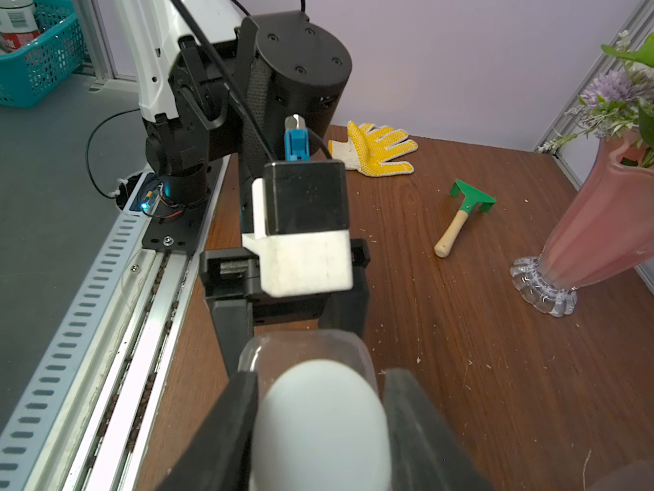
Distance from the end of the fingers to the white cap at (323,434), please. Use metres. Round it.
0.02
